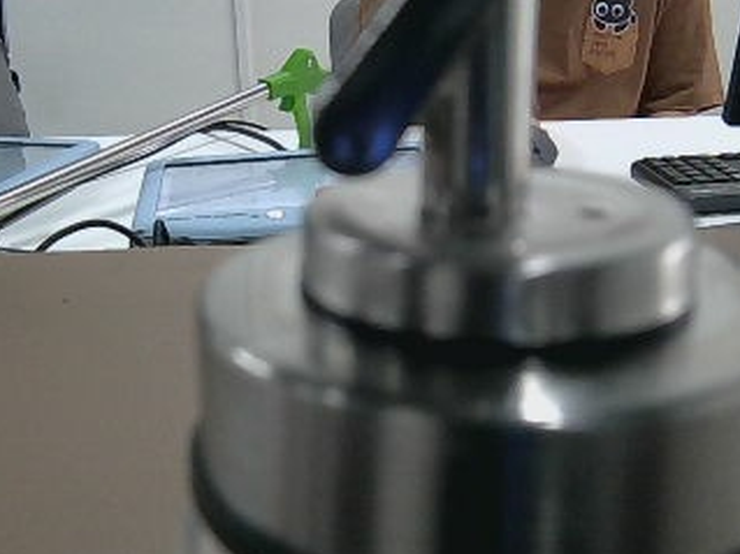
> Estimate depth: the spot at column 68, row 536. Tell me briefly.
It's 383 millimeters away.
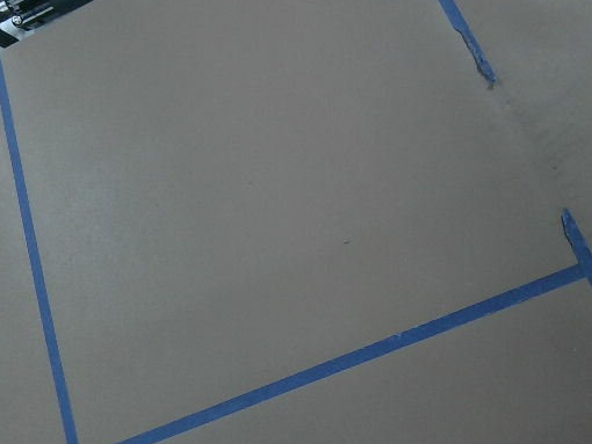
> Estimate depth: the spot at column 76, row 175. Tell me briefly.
It's 488 millimeters away.
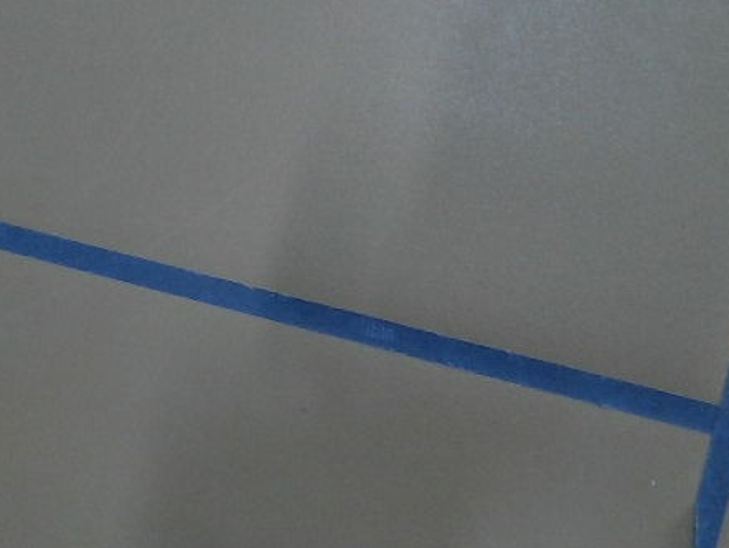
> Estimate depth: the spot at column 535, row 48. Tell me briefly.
It's 267 millimeters away.
